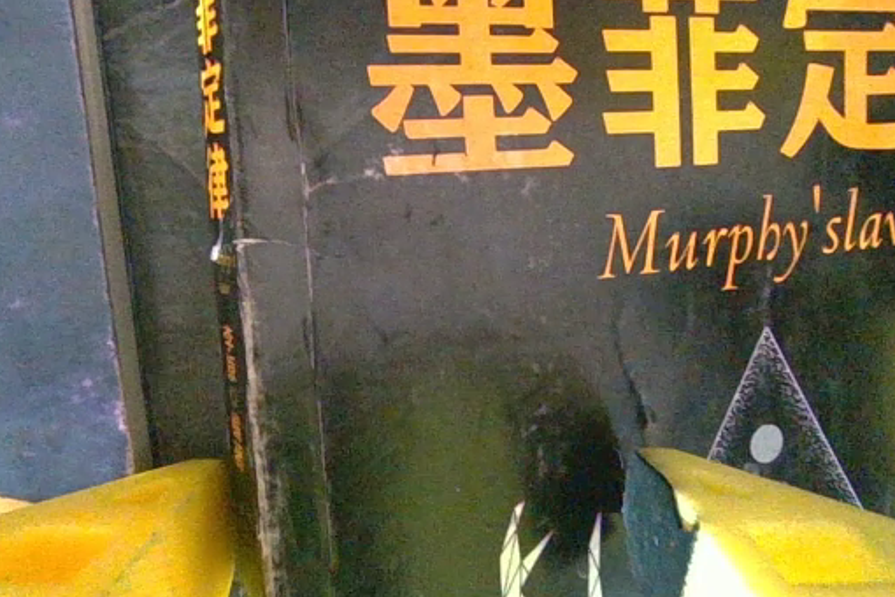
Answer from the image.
<question>left or right of the gripper, the book at <592, 104>?</question>
<answer>Right.</answer>
<question>Is the gripper going to be short of the book at <592, 104> even after moving 3.7 centimeters in the direction it points? (yes/no)</question>
<answer>No.</answer>
<question>up or down in the picture so the gripper points at the book at <592, 104></question>
<answer>It has to go up to point at the book at <592, 104>.</answer>
